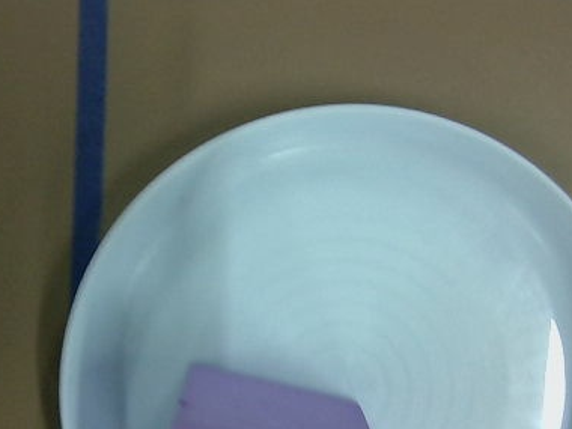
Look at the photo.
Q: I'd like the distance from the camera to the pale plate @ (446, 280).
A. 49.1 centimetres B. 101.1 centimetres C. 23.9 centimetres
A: C
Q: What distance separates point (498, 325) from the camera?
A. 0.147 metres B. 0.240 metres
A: B
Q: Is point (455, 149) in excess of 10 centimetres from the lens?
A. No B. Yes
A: B
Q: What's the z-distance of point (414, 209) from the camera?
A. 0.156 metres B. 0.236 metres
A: B
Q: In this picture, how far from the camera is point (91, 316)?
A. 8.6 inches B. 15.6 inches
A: A
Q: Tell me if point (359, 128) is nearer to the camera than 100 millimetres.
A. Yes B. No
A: B
